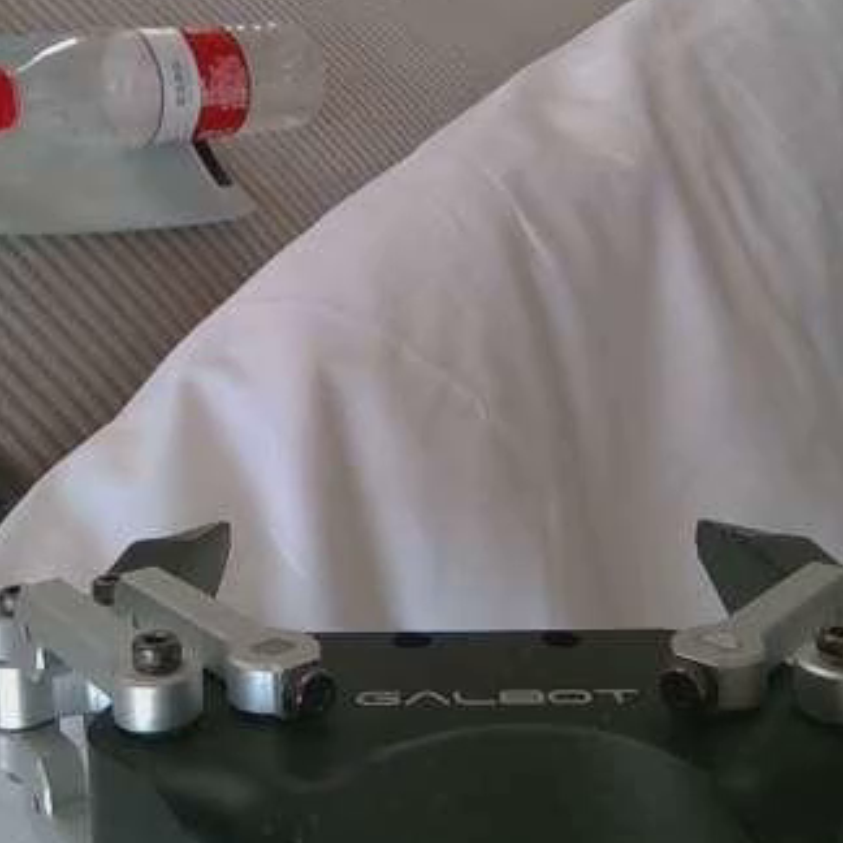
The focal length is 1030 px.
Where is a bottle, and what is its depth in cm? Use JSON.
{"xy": [113, 87], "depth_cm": 53.6}
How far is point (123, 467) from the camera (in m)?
0.271
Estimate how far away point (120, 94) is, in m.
0.538
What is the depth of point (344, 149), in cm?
68.5
